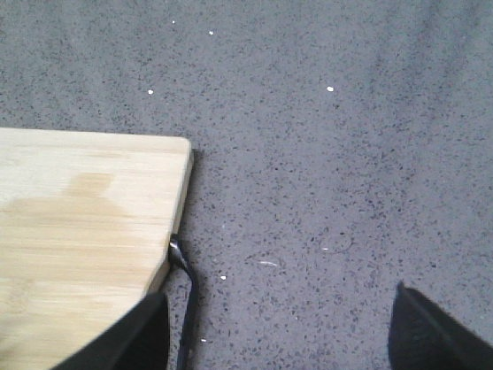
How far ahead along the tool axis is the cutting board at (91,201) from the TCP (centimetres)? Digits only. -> 15.8
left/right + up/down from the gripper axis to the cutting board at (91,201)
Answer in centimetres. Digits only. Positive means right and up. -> [-12.0, -2.4]
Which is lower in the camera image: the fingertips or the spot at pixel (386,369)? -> the spot at pixel (386,369)
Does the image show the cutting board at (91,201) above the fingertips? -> yes
